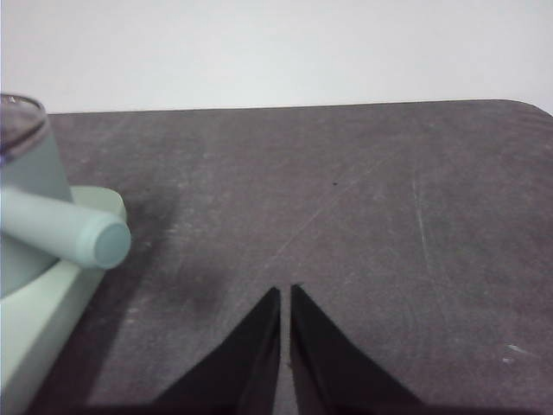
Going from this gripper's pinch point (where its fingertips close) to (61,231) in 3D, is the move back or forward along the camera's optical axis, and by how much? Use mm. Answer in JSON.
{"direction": "forward", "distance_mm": 75}

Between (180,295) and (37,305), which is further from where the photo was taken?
(180,295)

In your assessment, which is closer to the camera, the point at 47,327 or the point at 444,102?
the point at 47,327

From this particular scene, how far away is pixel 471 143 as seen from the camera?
1.825ft

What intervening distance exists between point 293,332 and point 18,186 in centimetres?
21.0

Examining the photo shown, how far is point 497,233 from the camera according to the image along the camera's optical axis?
1.243 ft

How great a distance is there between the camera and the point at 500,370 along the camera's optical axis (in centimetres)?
25.7

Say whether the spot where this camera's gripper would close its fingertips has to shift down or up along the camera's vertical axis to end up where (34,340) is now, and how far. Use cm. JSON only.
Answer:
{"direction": "down", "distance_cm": 4.5}

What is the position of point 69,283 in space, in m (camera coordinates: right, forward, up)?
(-0.140, 0.256, -0.050)

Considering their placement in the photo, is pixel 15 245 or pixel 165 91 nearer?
pixel 15 245

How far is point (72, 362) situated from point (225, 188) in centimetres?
24.4

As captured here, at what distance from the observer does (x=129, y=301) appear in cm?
31.4

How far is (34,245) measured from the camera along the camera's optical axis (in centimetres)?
21.0

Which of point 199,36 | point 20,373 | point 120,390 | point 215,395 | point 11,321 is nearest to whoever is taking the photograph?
point 215,395

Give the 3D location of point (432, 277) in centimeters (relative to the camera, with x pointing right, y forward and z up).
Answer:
(12.6, 33.1, -6.1)

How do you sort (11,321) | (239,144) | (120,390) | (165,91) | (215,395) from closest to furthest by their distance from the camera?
1. (215,395)
2. (11,321)
3. (120,390)
4. (239,144)
5. (165,91)

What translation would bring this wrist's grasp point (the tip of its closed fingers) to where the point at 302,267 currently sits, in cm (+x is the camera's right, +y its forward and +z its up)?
(1.6, 22.1, -2.5)

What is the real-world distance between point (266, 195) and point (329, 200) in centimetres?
7.2

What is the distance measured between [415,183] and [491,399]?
0.268 meters

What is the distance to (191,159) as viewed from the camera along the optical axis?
1.733ft

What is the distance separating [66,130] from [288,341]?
21.19 inches

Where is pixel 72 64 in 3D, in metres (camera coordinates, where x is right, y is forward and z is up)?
(-0.358, 0.664, 0.241)

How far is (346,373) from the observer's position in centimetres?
7.4

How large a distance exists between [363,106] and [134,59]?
1.319 ft

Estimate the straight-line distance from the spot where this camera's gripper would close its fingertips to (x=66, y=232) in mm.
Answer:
133

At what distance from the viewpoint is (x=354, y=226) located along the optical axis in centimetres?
39.4

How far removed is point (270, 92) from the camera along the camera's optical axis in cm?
69.3
